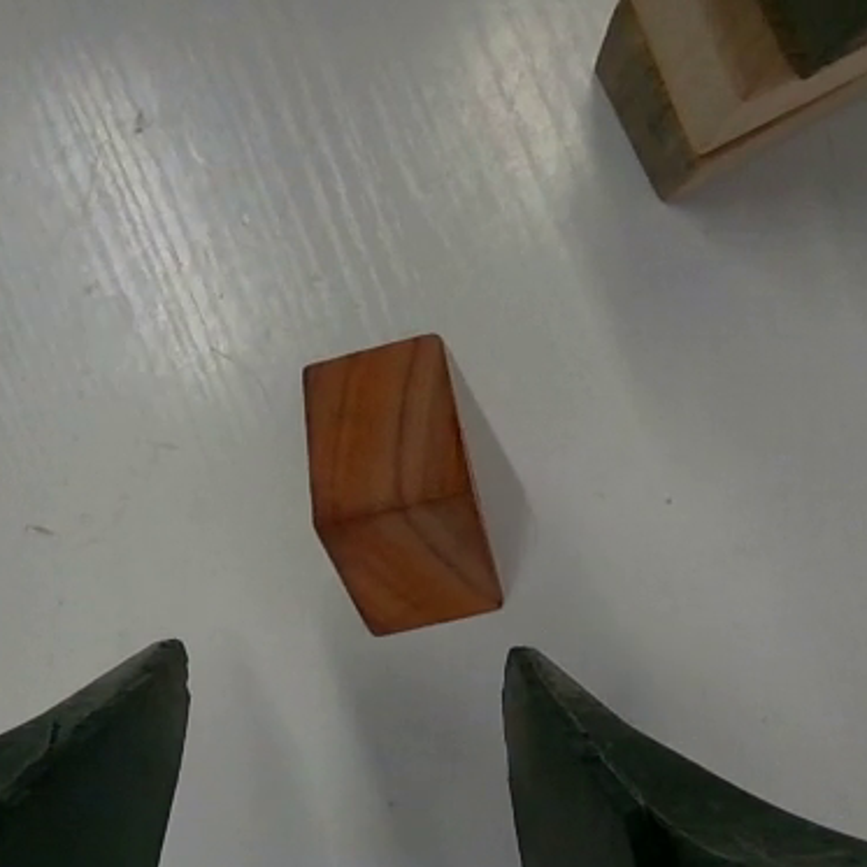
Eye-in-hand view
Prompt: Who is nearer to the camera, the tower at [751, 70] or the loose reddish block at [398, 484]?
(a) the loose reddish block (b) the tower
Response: b

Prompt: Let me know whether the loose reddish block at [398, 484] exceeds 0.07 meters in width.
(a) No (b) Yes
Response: a

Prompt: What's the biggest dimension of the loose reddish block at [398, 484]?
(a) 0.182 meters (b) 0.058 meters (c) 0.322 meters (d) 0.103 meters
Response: b

